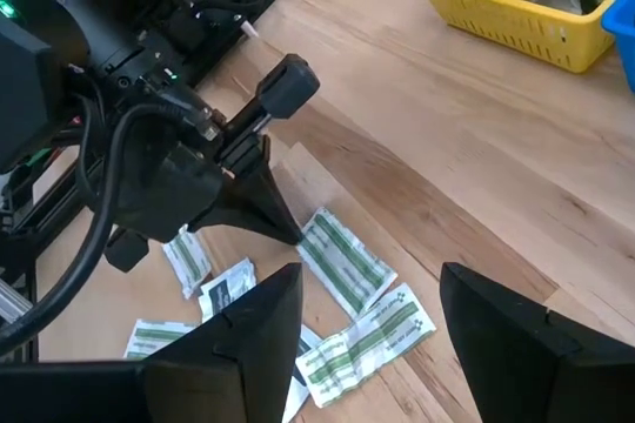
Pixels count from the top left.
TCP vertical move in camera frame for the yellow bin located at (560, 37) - up
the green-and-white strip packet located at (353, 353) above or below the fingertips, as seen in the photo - below
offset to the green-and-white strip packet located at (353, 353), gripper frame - left 0.4 cm, down 10.7 cm and forward 9.2 cm
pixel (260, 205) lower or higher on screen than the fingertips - higher
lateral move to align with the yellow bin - right 11.1 cm
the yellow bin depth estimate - 21.0 cm
